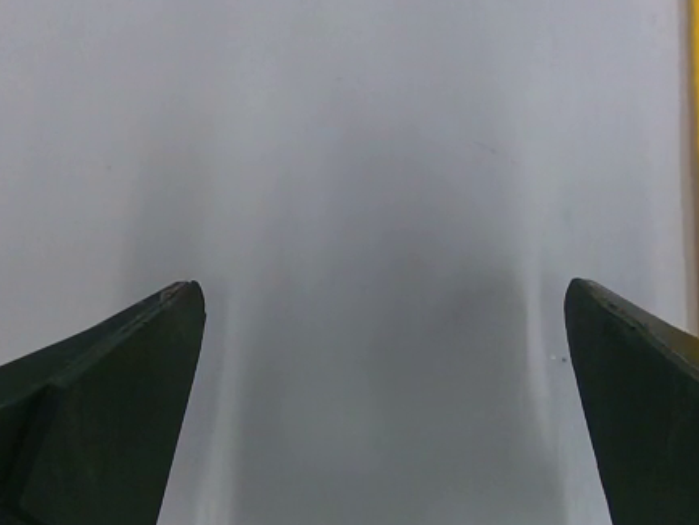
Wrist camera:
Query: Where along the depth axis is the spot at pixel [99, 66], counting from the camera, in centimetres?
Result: about 19.9 cm
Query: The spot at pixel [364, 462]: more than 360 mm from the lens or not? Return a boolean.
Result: false
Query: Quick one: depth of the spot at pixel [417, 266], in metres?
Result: about 0.176 m
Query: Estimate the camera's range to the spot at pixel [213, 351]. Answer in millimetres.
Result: about 177 mm
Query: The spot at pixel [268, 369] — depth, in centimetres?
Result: about 17.5 cm
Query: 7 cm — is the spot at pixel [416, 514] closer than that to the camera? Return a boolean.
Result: false
